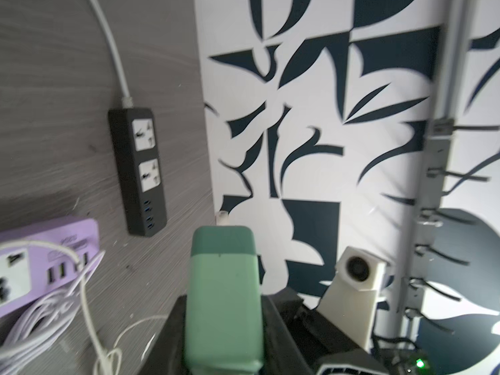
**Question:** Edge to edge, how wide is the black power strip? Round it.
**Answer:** about 0.05 m

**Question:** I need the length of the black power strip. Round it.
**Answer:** about 0.16 m

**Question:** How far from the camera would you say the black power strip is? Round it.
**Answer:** about 0.27 m

